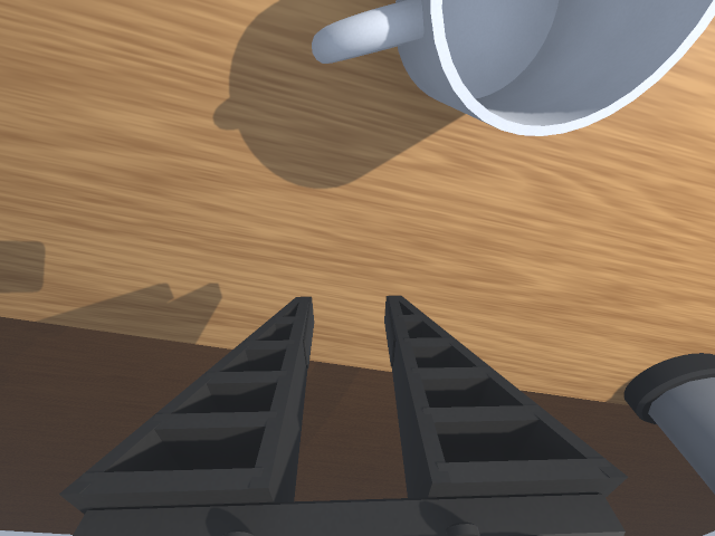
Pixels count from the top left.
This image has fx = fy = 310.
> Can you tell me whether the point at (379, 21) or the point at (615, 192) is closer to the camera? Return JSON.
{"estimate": "point at (379, 21)"}
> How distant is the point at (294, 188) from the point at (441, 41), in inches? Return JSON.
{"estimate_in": 5.0}
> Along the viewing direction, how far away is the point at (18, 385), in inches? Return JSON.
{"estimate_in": 68.1}
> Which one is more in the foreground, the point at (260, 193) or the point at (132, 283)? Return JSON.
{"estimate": "point at (260, 193)"}
